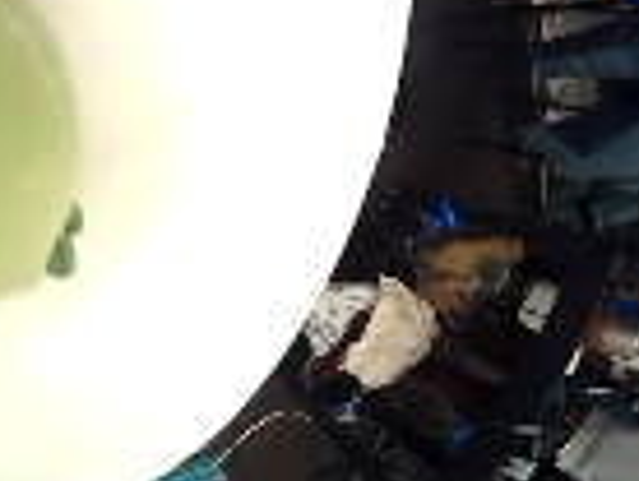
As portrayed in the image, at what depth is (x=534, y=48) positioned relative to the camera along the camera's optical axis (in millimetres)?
937

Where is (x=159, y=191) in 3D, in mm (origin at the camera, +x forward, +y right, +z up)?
(160, -76, 19)

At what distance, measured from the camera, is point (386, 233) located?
1298mm

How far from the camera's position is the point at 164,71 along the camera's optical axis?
134 mm

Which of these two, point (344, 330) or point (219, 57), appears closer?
point (219, 57)

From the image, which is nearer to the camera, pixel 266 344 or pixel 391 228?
pixel 266 344

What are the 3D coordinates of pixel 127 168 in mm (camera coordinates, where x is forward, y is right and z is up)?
(147, -88, 26)

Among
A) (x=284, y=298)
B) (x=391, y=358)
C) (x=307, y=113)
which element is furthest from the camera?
(x=391, y=358)

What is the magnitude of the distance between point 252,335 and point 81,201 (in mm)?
132

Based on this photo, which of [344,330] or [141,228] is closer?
[141,228]

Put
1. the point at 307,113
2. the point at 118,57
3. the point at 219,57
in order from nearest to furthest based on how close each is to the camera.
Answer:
the point at 118,57, the point at 219,57, the point at 307,113

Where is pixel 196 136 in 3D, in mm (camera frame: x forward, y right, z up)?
(157, -59, 46)

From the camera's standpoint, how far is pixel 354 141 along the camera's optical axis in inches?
8.26

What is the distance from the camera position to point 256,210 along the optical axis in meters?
0.193

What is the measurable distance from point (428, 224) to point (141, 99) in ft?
3.503

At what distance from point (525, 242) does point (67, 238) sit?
1.117 m

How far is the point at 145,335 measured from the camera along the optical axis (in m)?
0.193

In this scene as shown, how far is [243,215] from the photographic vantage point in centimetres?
19.0

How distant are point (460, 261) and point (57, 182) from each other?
102.2 cm

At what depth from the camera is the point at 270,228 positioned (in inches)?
8.03

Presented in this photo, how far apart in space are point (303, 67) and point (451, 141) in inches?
60.08

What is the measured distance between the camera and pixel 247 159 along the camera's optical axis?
0.580ft

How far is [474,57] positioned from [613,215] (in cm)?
95.5
